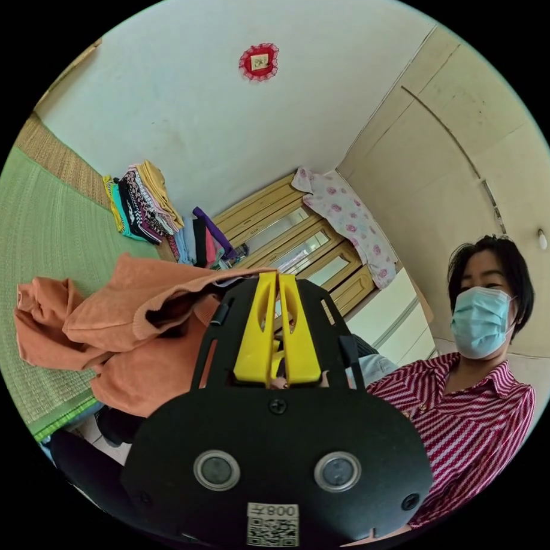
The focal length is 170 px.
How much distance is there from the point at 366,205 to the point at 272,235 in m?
2.129

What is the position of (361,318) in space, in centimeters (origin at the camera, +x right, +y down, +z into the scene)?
(111.5, 55.4, 195.6)

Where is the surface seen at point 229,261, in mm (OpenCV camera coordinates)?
(-551, -164, 1985)

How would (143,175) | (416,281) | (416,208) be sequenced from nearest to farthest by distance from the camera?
(143,175), (416,208), (416,281)

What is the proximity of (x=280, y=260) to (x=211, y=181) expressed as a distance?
120.8 centimetres

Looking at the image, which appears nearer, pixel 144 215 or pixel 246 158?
pixel 144 215

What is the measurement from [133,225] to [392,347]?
9.979ft

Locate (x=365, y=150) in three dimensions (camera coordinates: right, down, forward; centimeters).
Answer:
(147.3, -207.7, 209.6)

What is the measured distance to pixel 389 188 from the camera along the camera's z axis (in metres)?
2.192

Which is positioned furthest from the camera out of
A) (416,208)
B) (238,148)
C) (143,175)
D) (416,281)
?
(416,281)

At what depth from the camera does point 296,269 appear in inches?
81.93

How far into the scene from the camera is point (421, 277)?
8.214ft

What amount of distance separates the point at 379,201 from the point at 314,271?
76.41 inches

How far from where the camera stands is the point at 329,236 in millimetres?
2151

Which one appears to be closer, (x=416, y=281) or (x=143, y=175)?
(x=143, y=175)

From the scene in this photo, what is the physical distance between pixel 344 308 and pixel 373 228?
1225 millimetres

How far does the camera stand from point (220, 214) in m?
2.084

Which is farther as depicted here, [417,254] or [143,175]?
[417,254]

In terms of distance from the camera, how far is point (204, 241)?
153.9 centimetres

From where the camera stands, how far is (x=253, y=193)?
7.223ft

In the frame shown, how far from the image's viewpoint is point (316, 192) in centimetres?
215.2

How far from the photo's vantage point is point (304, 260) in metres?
2.111

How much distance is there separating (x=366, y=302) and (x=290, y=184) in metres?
1.935
